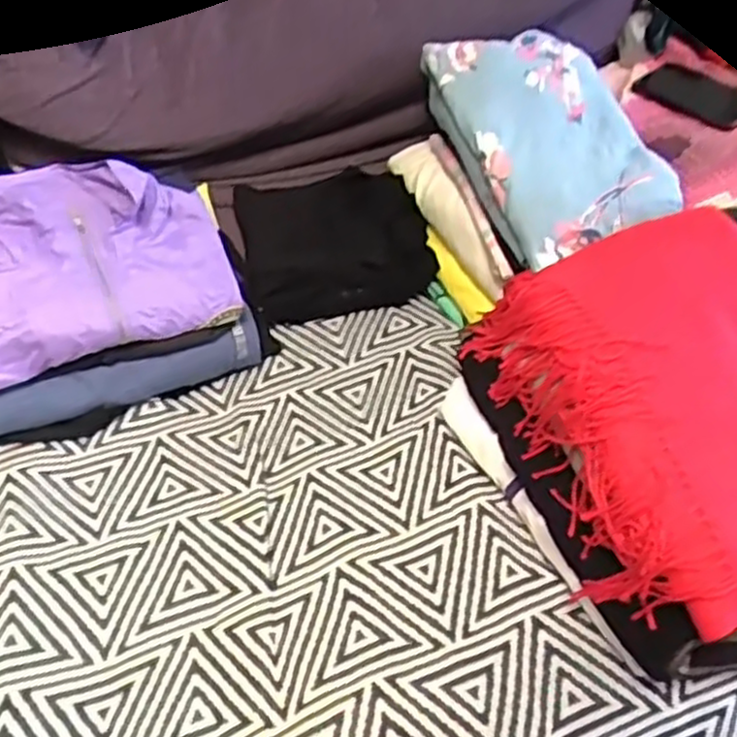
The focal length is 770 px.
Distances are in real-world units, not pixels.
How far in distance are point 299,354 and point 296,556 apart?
26.3cm

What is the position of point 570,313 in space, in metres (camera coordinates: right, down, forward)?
(0.158, -0.043, 0.607)

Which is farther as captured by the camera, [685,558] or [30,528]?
[30,528]

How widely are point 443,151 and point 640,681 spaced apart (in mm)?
589

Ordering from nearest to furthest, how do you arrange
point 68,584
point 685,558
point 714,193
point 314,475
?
point 685,558, point 68,584, point 314,475, point 714,193

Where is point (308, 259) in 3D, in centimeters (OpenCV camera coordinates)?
(-6.7, -12.2, 86.8)

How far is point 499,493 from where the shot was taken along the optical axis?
72.8 cm

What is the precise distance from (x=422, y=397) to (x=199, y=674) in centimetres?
35.4

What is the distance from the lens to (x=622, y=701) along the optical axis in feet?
1.99

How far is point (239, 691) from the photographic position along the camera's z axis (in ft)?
2.00

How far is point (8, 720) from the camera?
58.7cm

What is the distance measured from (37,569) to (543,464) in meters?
0.45

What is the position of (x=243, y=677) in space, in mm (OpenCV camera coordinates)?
(-100, 247, 619)

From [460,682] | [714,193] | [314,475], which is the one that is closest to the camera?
[460,682]

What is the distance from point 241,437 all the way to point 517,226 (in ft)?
1.15

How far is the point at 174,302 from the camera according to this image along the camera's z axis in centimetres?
78.7

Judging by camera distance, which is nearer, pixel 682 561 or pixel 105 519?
pixel 682 561

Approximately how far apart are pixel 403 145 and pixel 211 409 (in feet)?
1.30

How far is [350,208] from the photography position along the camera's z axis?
89.3 cm

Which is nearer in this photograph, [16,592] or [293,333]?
[16,592]

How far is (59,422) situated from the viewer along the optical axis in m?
0.78

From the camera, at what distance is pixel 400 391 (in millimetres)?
840

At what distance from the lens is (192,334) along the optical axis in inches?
31.31
